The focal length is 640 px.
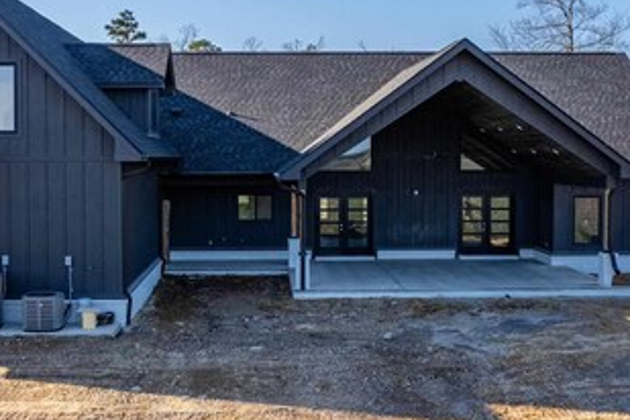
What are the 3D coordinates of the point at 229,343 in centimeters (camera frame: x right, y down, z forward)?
(-132, 201, 971)

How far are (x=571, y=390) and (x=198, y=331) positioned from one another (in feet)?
18.0

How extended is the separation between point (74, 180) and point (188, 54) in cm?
986

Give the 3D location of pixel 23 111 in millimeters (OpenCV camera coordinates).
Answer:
(-4887, -1658, 10247)

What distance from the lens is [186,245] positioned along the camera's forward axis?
53.2 ft

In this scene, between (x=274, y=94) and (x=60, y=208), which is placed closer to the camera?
(x=60, y=208)

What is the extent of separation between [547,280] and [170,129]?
9.78m

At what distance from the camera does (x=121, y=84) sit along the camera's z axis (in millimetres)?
12830

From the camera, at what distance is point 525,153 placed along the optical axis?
16176 mm

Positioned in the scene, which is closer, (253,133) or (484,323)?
(484,323)

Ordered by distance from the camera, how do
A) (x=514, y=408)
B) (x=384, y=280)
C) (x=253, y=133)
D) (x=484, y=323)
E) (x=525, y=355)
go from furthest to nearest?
(x=253, y=133) → (x=384, y=280) → (x=484, y=323) → (x=525, y=355) → (x=514, y=408)

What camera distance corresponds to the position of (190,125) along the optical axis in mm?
16647

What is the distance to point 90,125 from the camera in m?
10.3

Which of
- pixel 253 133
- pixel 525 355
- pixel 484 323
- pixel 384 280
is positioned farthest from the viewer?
pixel 253 133

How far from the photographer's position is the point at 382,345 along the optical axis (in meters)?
9.77

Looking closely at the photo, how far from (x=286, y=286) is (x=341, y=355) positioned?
4.90 meters

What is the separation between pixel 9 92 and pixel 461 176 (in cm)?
1107

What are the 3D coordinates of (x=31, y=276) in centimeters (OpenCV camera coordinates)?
(-476, 110, 1042)

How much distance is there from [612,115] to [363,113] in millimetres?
8876

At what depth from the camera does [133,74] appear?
1314 cm

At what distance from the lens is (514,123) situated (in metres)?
13.8

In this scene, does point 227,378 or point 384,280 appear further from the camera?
point 384,280

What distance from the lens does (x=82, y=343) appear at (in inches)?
377
